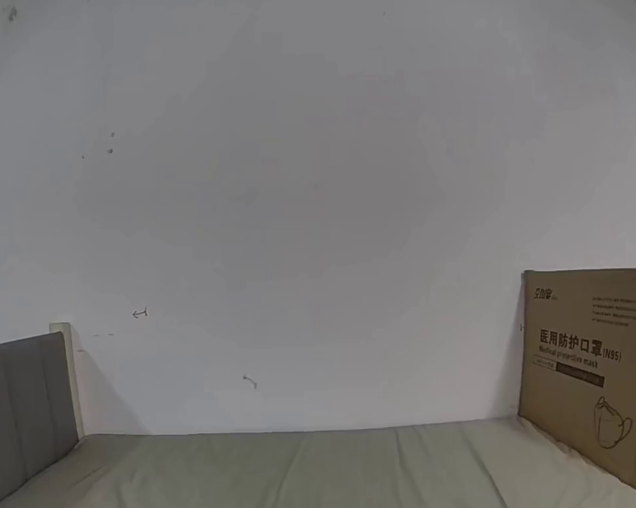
3D distance between the point at (0, 292) and the point at (551, 485): 171.8 cm
the point at (351, 212) ↔ the point at (236, 216) distance: 34.2 cm
distance camera to the point at (198, 59): 114.6 cm
the point at (419, 363) ↔ the point at (198, 59) distance: 122.3 cm
camera range to the point at (0, 292): 98.4 cm
